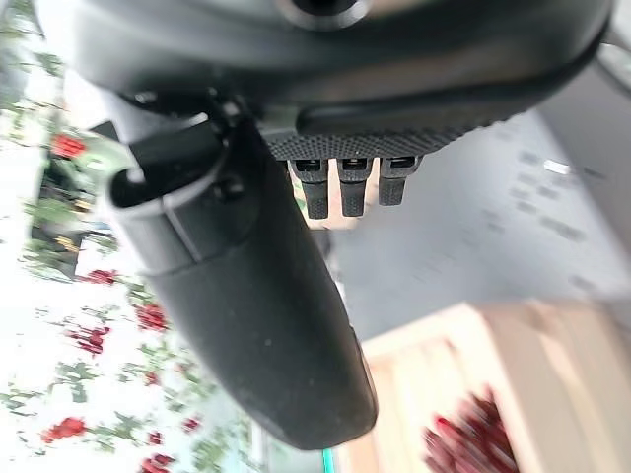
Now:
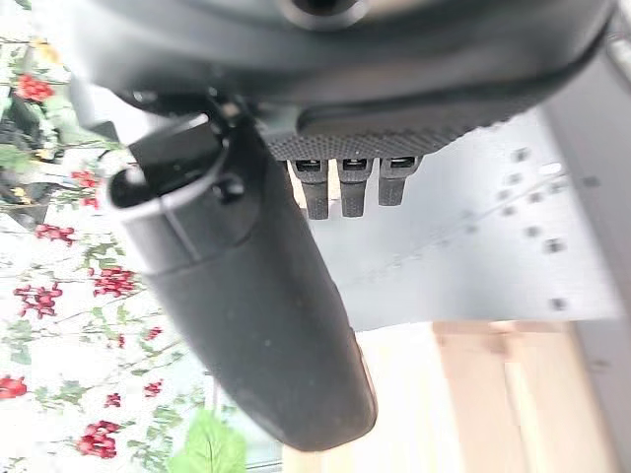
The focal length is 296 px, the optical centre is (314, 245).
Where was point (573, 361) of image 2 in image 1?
[604, 334]
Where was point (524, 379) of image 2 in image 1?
[561, 354]
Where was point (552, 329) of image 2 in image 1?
[581, 309]
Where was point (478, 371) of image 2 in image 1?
[519, 349]
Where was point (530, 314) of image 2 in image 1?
[560, 298]
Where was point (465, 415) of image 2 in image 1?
[512, 387]
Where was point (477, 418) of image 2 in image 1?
[523, 389]
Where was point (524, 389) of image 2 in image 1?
[562, 363]
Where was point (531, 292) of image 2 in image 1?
[558, 278]
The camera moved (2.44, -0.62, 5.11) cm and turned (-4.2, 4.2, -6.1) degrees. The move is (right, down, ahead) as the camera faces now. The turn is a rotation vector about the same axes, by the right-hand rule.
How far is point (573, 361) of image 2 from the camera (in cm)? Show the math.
Same point in image 1: (604, 334)
Lens distortion: small
Corrected for the turn = (604, 334) rotated by (4.2, -4.2, 6.1) degrees = (550, 333)
Disparity in y = 333 - 361 = -28 px
Pixels from centre = 333 - 245 = 88 px
Depth = (focal length * move down - pixels from centre * move ahead) / disparity = (296 * (-0.62) - 88 * 5.11) / (-28) = (-183.52 - 449.68) / (-28) = -633.2 / (-28) = 22.6 cm
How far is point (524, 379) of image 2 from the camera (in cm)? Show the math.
Same point in image 1: (561, 354)
Lens distortion: small
Corrected for the turn = (561, 354) rotated by (4.2, -4.2, 6.1) degrees = (510, 347)
Disparity in y = 347 - 379 = -32 px
Pixels from centre = 347 - 245 = 102 px
Depth = (focal length * move down - pixels from centre * move ahead) / disparity = (296 * (-0.62) - 102 * 5.11) / (-32) = (-183.52 - 521.22) / (-32) = -704.74 / (-32) = 22.0 cm
